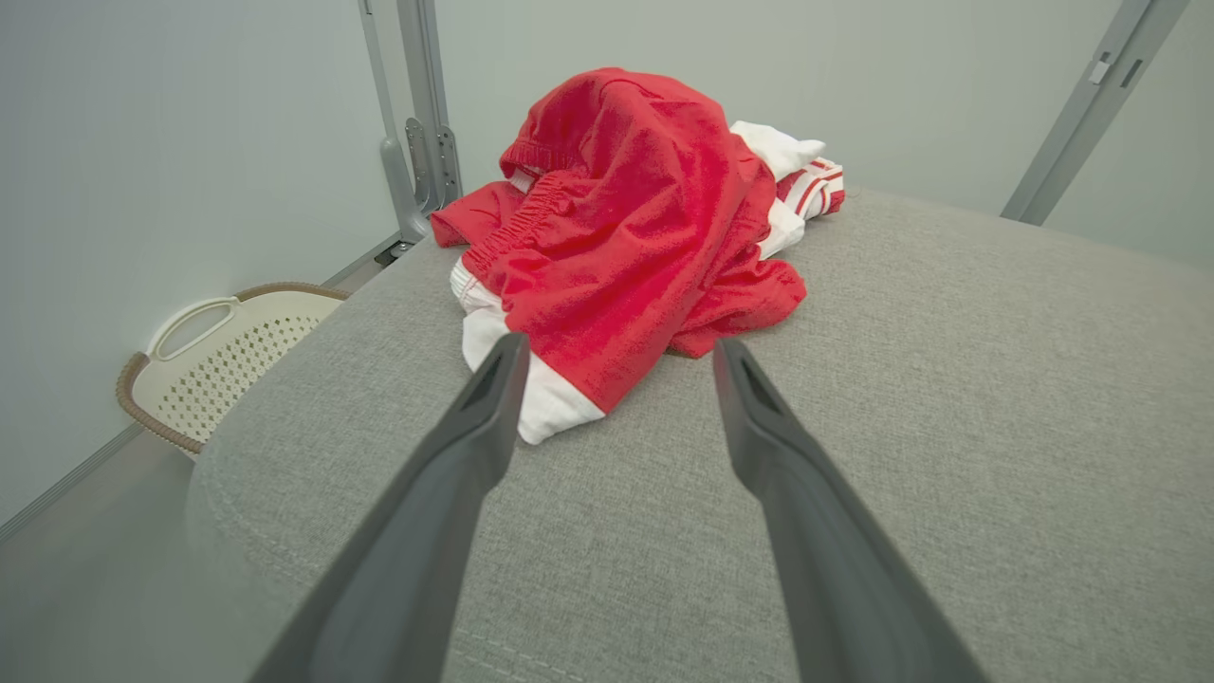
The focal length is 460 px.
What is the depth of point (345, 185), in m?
0.639
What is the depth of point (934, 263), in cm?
30.7
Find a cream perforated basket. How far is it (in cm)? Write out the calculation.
Position in the image: (238, 350)
Endpoints: (144, 427), (281, 282)
Span in the image = √((281 - 144)² + (427 - 282)²) = 199 px
True span ≈ 20.9 cm
Distance = focal length · true span / span in the image = 460 · 20.9 / 199 = 48.3 cm
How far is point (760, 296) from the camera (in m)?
0.234
